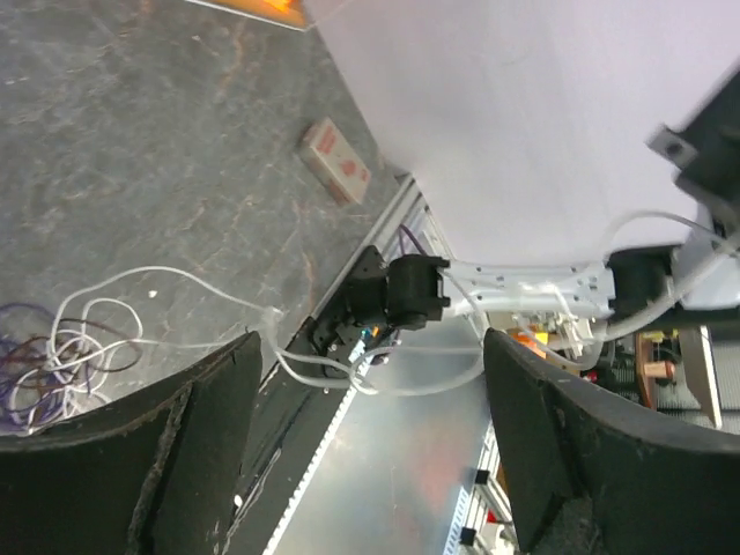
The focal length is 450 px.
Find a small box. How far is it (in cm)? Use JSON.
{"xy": [327, 153], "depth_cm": 60.3}
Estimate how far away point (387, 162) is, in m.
0.78
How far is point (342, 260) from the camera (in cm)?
63.8
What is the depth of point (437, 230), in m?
0.88
